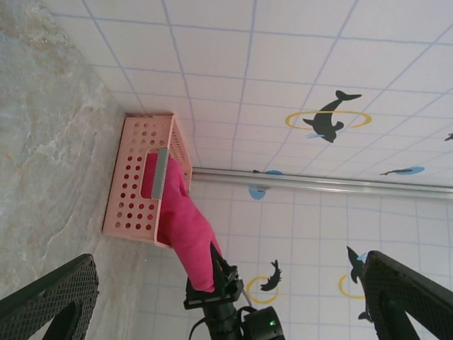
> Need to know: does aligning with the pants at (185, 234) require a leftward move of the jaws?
yep
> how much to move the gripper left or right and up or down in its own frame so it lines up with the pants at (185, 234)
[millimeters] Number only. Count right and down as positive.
(-65, 203)
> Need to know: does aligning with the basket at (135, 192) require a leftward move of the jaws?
yep
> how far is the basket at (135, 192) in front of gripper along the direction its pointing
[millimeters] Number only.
286
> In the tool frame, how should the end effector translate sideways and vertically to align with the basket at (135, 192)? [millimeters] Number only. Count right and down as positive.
(-139, 141)
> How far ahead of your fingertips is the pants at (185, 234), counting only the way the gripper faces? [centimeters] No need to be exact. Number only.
26
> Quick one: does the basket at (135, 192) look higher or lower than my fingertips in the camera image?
higher
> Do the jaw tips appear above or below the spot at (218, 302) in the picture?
above
